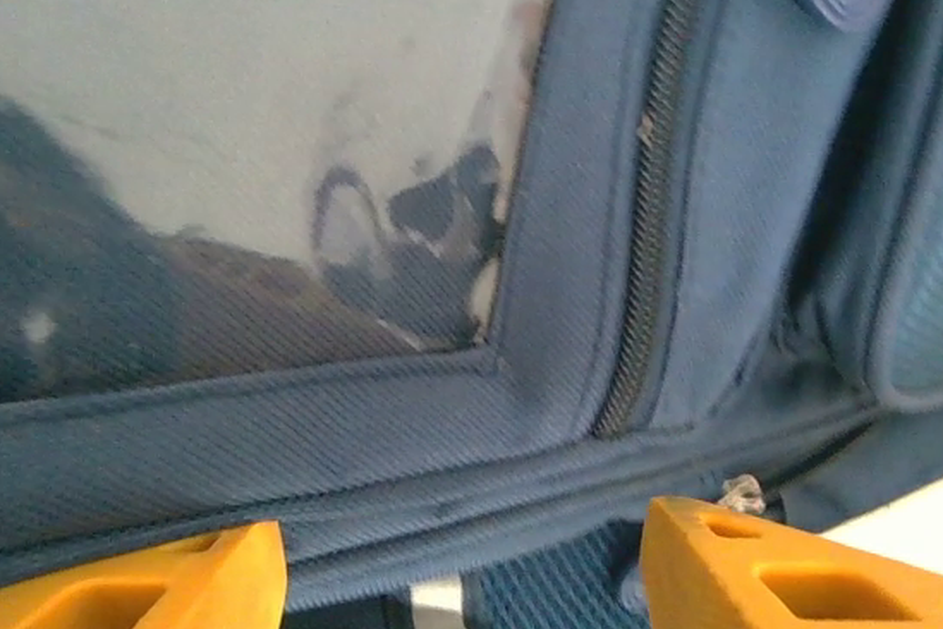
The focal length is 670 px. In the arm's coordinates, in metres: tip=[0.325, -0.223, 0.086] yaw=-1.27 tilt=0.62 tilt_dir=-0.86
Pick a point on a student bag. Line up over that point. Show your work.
Student bag: pixel (423, 447)
Spot straight below the gripper: (428, 508)
Offset right in the picture ≈ -0.001 m
Offset up in the picture ≈ 0.010 m
Picture right, in the arm's axes = (cos(yaw), sin(yaw)) = (cos(-1.27), sin(-1.27)) = (0.296, -0.955)
Picture up, in the arm's axes = (-sin(yaw), cos(yaw)) = (0.955, 0.296)
Move = offset right · picture right + offset up · picture up = -0.001 · (0.296, -0.955) + 0.010 · (0.955, 0.296) = (0.009, 0.004) m
Target = tip + move = (0.325, -0.223) + (0.009, 0.004) = (0.334, -0.219) m
Length of the move = √(0.009² + 0.004²) = 0.010 m
Lined up before the move (within 0.02 m)? 0.010 < 0.02, so yes
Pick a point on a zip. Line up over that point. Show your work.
Zip: pixel (646, 207)
Spot straight below the gripper: (428, 508)
Offset right in the picture ≈ 0.037 m
Offset up in the picture ≈ 0.043 m
Picture right, in the arm's axes = (cos(yaw), sin(yaw)) = (cos(-1.27), sin(-1.27)) = (0.296, -0.955)
Picture up, in the arm's axes = (-sin(yaw), cos(yaw)) = (0.955, 0.296)
Move = offset right · picture right + offset up · picture up = 0.037 · (0.296, -0.955) + 0.043 · (0.955, 0.296) = (0.052, -0.023) m
Target = tip + move = (0.325, -0.223) + (0.052, -0.023) = (0.377, -0.246) m
Length of the move = √(0.052² + (-0.023)²) = 0.057 m
Lined up before the move (within 0.02 m)? 0.057 ≥ 0.02, so no
